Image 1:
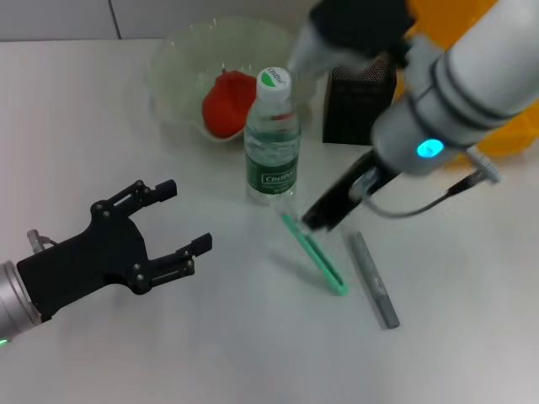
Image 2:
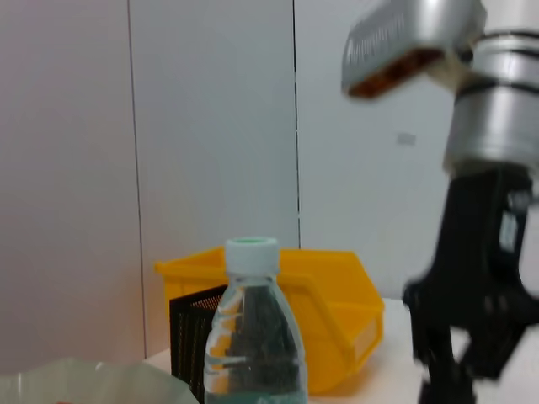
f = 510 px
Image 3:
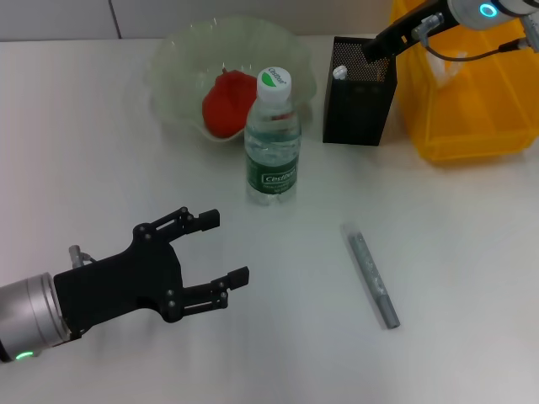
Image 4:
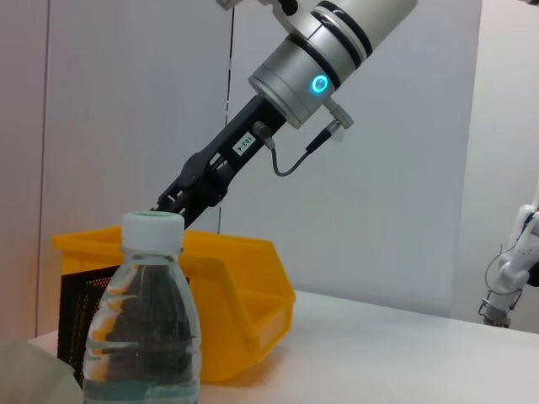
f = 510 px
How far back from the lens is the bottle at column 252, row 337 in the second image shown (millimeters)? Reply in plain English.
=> The bottle at column 252, row 337 in the second image shown sits 286 mm from the camera.
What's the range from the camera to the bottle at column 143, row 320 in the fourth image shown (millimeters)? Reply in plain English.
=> The range from the camera to the bottle at column 143, row 320 in the fourth image shown is 257 mm.
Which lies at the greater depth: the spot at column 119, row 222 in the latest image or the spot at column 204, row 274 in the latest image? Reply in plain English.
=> Depth comparison of the spot at column 119, row 222 in the latest image and the spot at column 204, row 274 in the latest image: the farther is the spot at column 119, row 222 in the latest image.
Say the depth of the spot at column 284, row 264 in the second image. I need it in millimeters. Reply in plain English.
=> The range from the camera to the spot at column 284, row 264 in the second image is 638 mm.
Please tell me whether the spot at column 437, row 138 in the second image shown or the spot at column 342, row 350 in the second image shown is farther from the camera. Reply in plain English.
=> Seen from the camera, of the spot at column 437, row 138 in the second image shown and the spot at column 342, row 350 in the second image shown the further one is the spot at column 437, row 138 in the second image shown.
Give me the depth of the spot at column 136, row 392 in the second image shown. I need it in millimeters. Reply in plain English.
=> From where the picture was taken, the spot at column 136, row 392 in the second image shown is about 431 mm away.
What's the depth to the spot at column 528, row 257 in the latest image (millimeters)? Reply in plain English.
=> The estimated depth of the spot at column 528, row 257 in the latest image from the camera is 1835 mm.
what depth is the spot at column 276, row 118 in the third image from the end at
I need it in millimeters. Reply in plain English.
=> The range from the camera to the spot at column 276, row 118 in the third image from the end is 903 mm.
